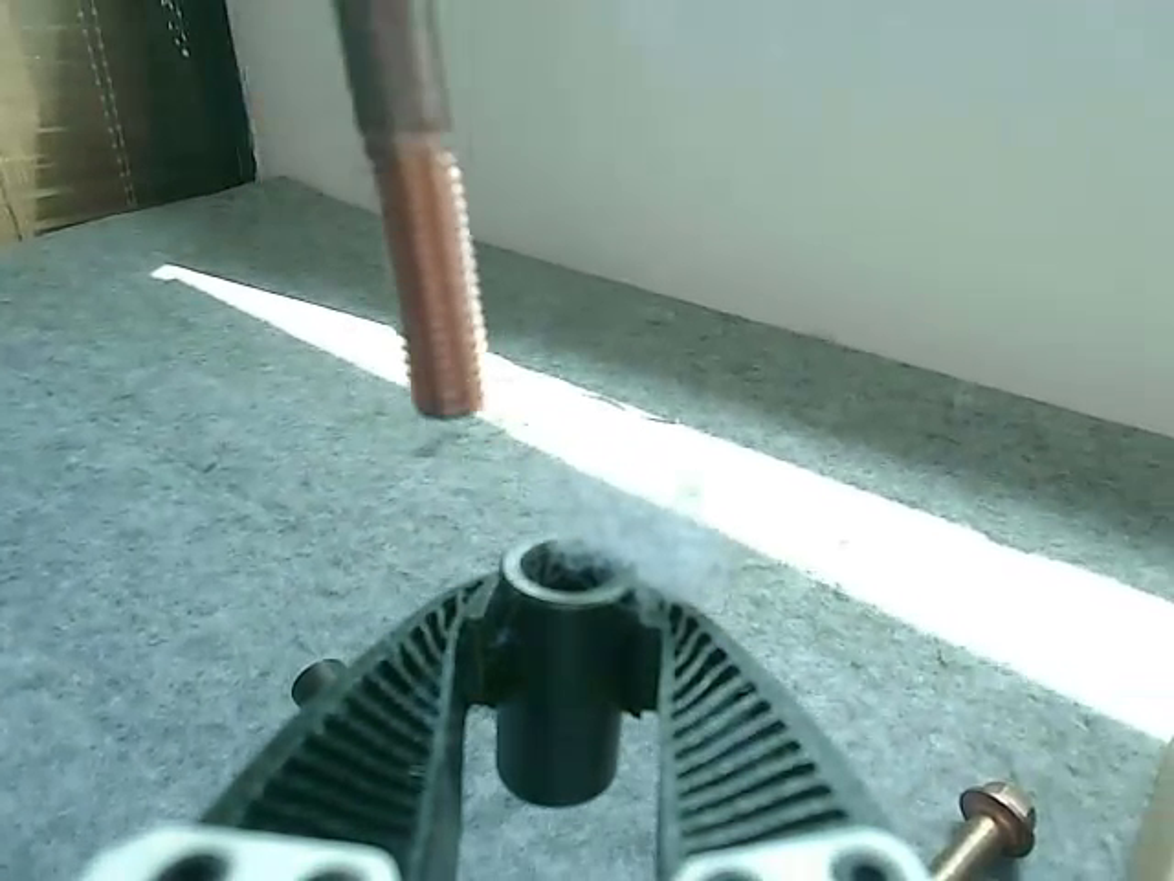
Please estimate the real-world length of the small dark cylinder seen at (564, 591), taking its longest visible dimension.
about 3.9 centimeters
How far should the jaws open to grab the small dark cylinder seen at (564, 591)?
about 1.4 centimeters
